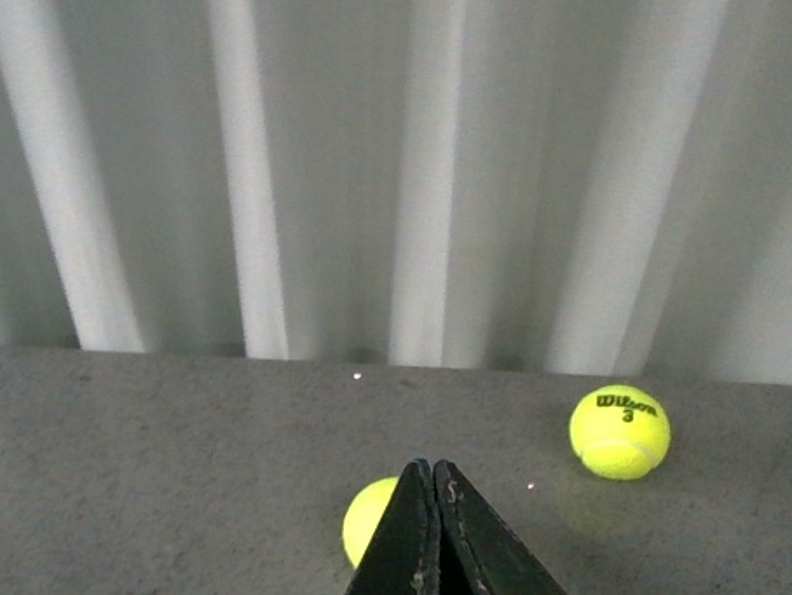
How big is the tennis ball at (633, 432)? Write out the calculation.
Physical span ≈ 6.7 cm
Opposite edges: (571, 432), (669, 432)
Span in the image = 669 - 571 = 98 px
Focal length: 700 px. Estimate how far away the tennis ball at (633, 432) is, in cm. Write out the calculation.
Distance = focal length · physical span / span in the image = 700 · 6.7 / 98 = 47.9 cm
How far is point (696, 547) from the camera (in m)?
0.470
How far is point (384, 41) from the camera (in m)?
0.475
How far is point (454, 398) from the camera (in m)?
0.598
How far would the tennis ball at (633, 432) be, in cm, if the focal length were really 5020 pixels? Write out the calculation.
Distance = focal length · physical span / span in the image = 5020 · 6.7 / 98 = 343.2 cm
